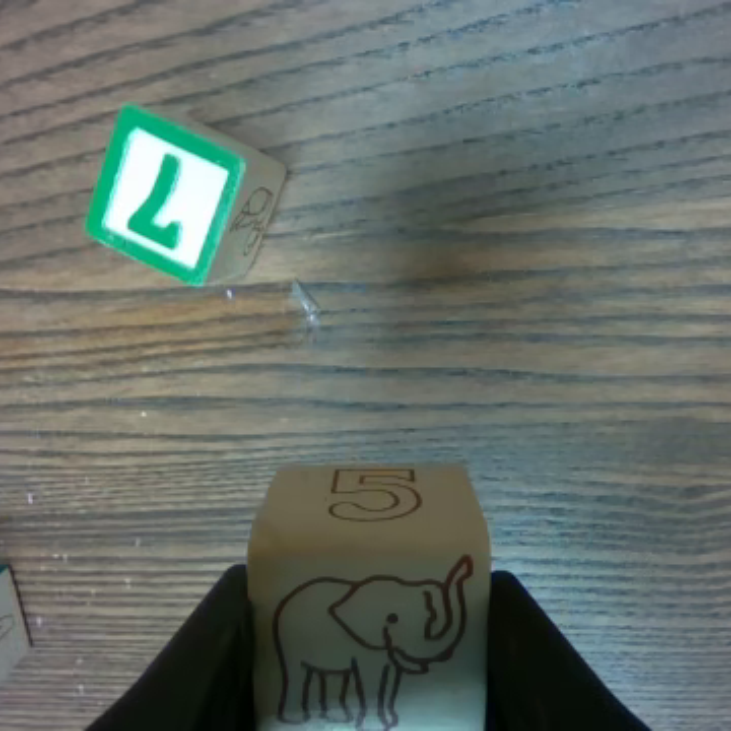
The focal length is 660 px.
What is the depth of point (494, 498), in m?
0.18
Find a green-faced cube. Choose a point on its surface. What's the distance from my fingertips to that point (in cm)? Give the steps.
Where the fingertips would meet: at (390, 604), depth ≈ 9.5 cm
Green-faced cube: at (187, 189), depth ≈ 13.8 cm
Forward = object depth - fingertip depth = 13.8 - 9.5 = 4.3 cm
Right of the fingertips ≈ -4.3 cm
Down from the fingertips ≈ -7.1 cm
Total distance = sqrt(forward^2 + right^2 + down^2) = sqrt(4.3^2 + (-4.3)^2 + (-7.1)^2) = 9.3 cm
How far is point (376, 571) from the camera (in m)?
0.08
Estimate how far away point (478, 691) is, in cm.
8.4
